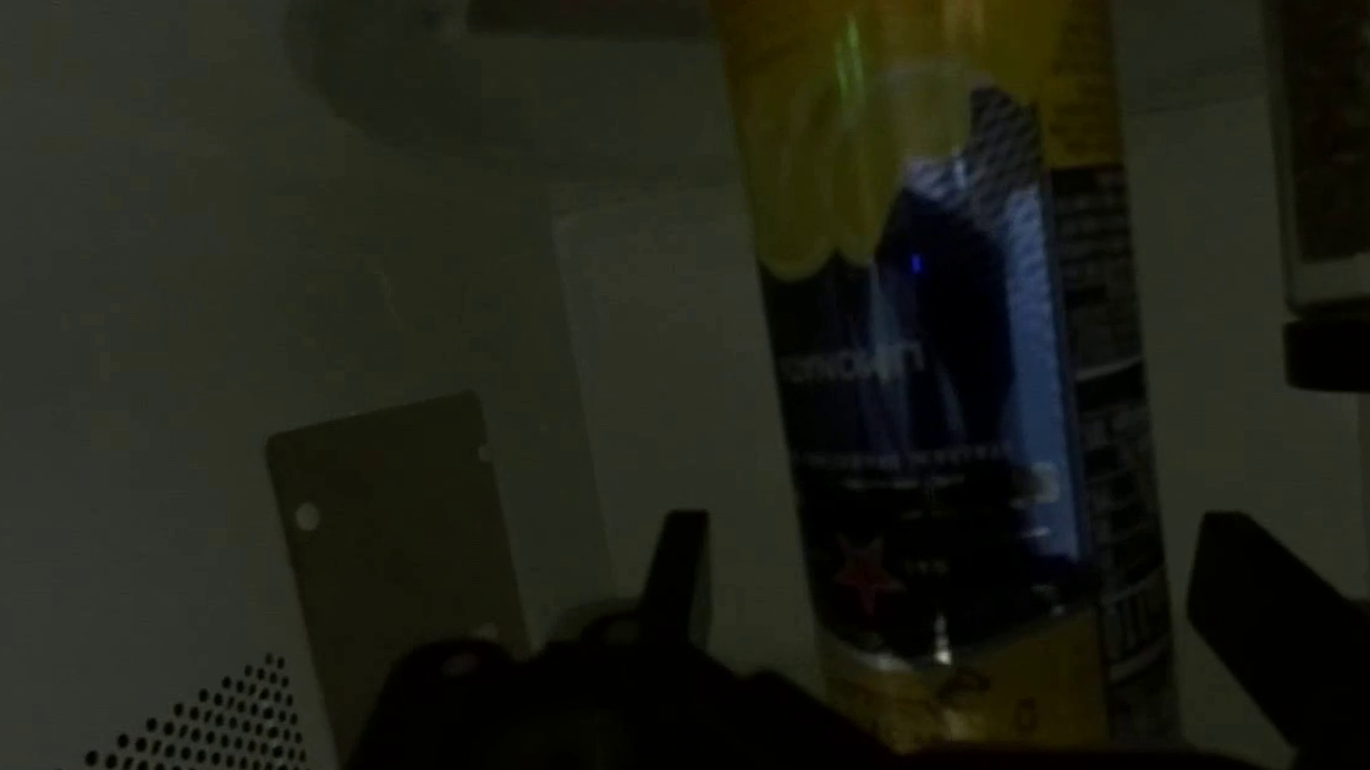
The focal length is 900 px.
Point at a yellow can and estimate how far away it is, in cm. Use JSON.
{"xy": [934, 368], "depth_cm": 13.1}
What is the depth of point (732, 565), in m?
0.454
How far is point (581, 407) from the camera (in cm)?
43.8
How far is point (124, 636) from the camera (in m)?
0.182
